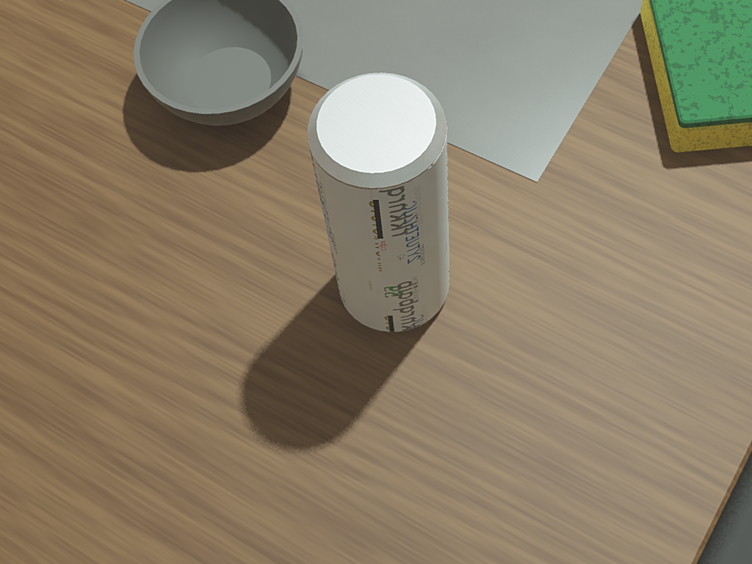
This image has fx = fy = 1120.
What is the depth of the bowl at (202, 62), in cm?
57.7
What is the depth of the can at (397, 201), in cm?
45.3
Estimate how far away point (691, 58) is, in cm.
55.8
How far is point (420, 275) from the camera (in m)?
0.484
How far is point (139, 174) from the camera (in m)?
0.581
